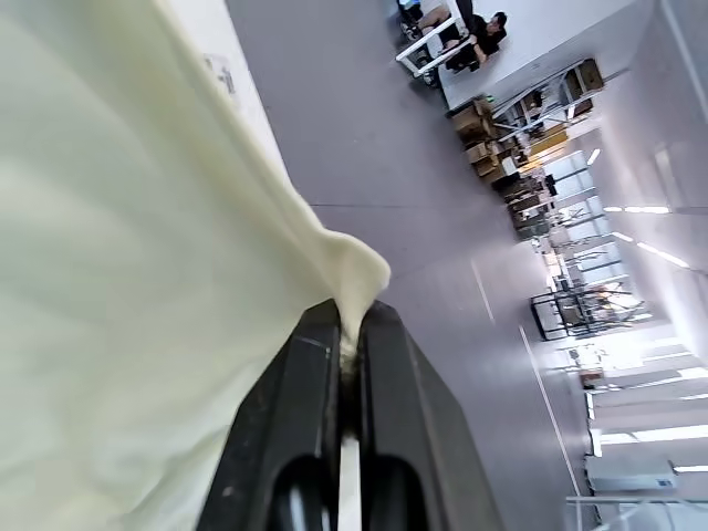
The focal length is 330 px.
How far are the point at (340,382) and the point at (325,337) from each other in mm? No need to be exact. Just the number. -> 10
How far are the point at (385,316) and the point at (271,379) from each other in mm? No need to be exact. Just the number. -> 27
How far are the point at (381,320) and the point at (34,460) from each other in mm? No need to be exact. Just the number. -> 194
Give me the range from the camera to the point at (34,460). In mm, please. No need to be exact. Just the number. -> 157
